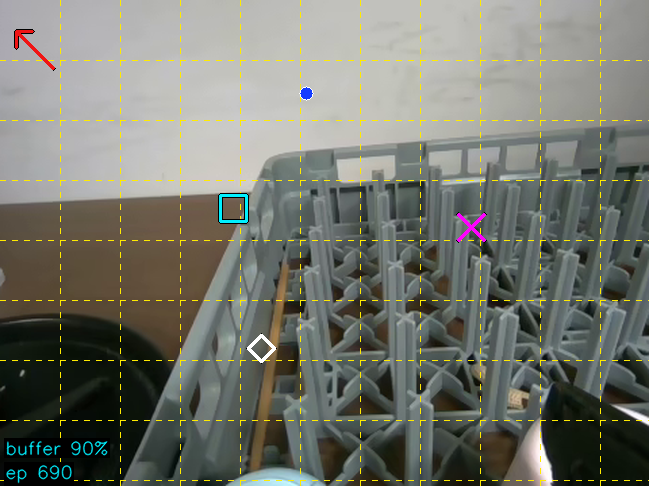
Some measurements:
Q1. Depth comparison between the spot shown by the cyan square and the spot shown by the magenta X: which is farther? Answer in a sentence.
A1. Comparing how far the spot shown by the cyan square and the spot shown by the magenta X are from the camera, the farther is the spot shown by the cyan square.

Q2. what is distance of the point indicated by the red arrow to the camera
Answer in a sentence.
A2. The z-distance from the camera to the point indicated by the red arrow is 57.5 centimeters.

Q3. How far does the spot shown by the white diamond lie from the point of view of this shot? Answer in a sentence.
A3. From the viewpoint of this photo, the spot shown by the white diamond is 32.1 centimeters away.

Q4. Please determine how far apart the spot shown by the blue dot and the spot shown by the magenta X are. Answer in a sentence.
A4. Going straight from the spot shown by the blue dot to the spot shown by the magenta X covers 27.7 centimeters.

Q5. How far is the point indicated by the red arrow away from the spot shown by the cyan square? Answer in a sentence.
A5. distance from the point indicated by the red arrow to the spot shown by the cyan square is roughly 36.2 centimeters

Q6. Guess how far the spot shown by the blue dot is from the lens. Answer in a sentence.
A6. From where the picture was taken, the spot shown by the blue dot is about 57.3 centimeters away.

